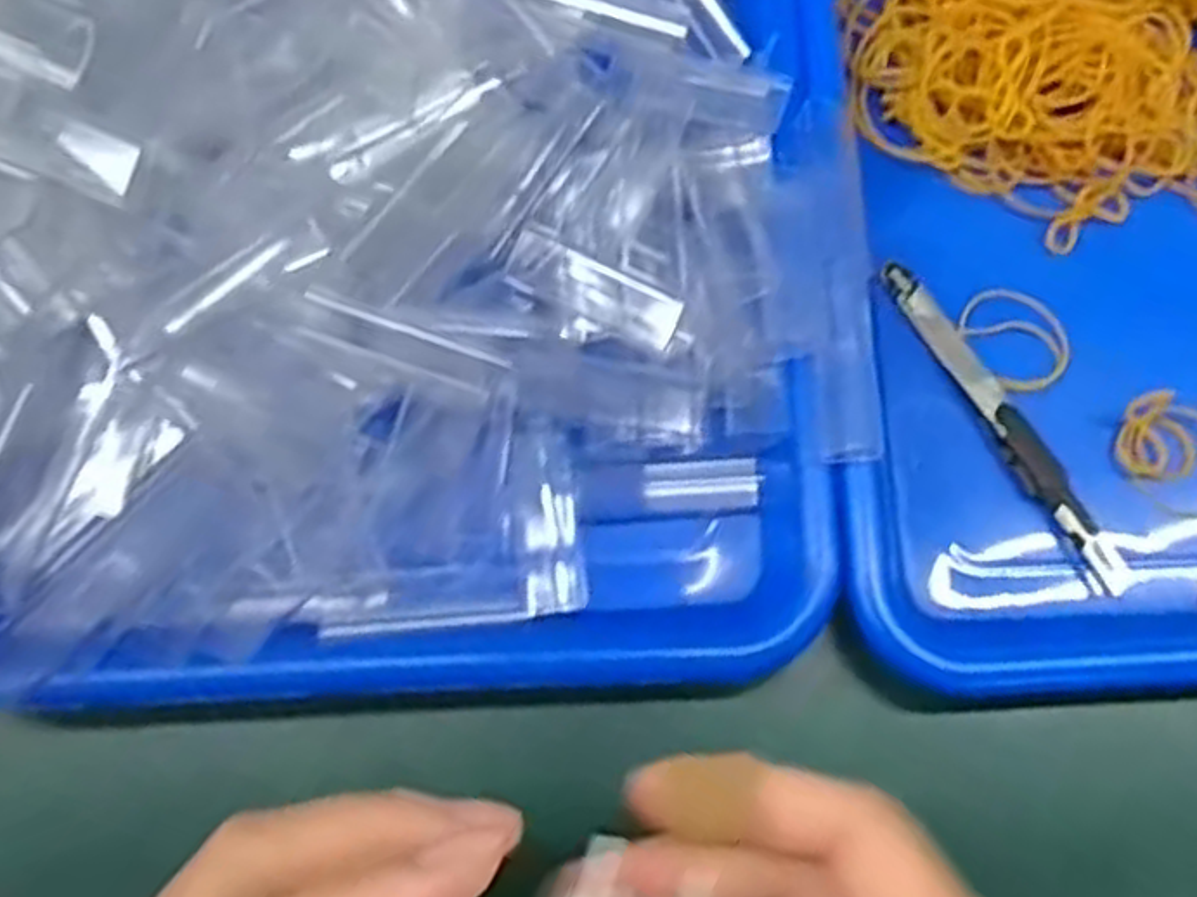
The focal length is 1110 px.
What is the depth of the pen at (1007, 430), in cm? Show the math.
Edges: (892, 263), (1123, 593)
Actual span across the line of sight ≈ 12.3 cm
Apparent span = √((1123 − 892)² + (593 − 263)²) = 403 px
Distance from the camera = focal length × actual span / apparent span = 1110 × 12.3 / 403 = 33.9 cm
